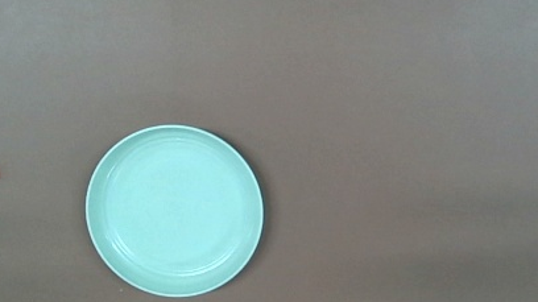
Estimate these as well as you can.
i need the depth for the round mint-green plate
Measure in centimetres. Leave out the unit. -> 59.1
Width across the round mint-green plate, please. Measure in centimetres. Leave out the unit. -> 19.8
